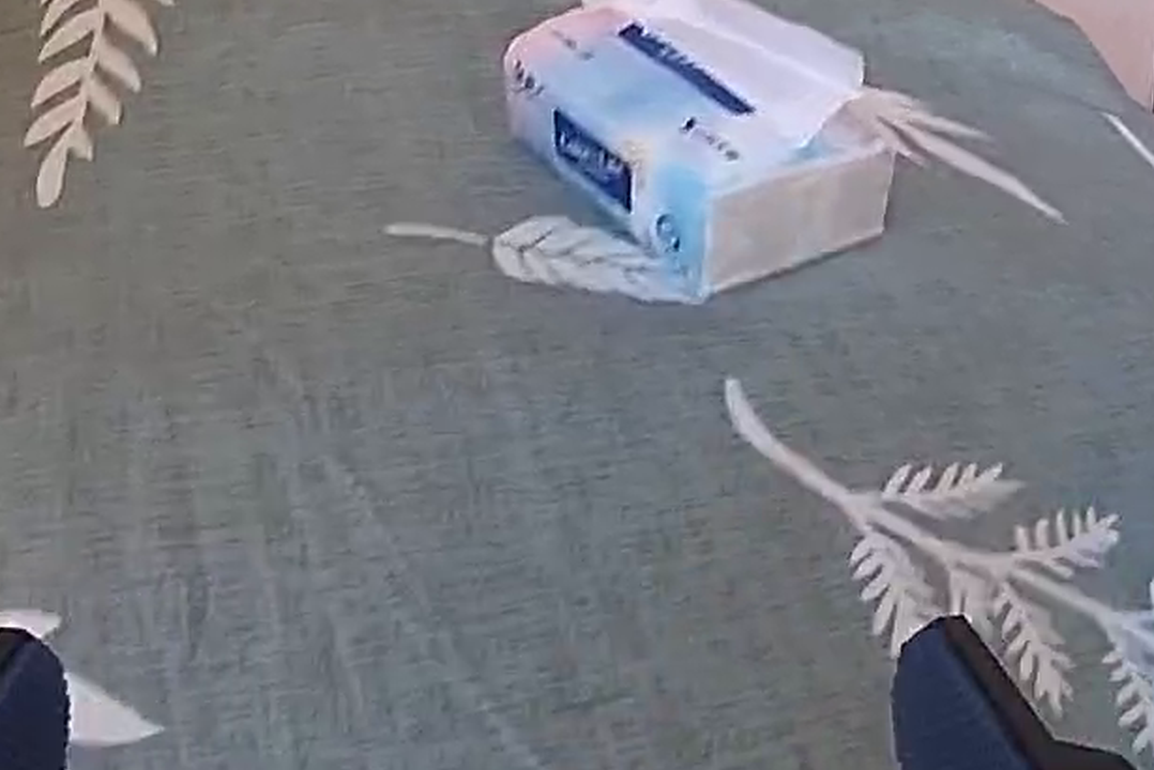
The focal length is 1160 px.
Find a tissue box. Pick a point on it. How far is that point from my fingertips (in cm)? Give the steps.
Where the fingertips would meet: at (476, 621), depth: about 13.1 cm
Tissue box: at (663, 143), depth: about 37.6 cm
Ahead = object depth - fingertip depth = 37.6 - 13.1 = 24.5 cm
Right of the fingertips: about 6.1 cm
Down from the fingertips: about -9.3 cm
Total distance = sqrt(ahead^2 + right^2 + down^2) = sqrt(24.5^2 + 6.1^2 + (-9.3)^2) = 26.9 cm
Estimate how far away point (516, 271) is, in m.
0.385
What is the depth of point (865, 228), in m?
0.406
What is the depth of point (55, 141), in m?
0.434
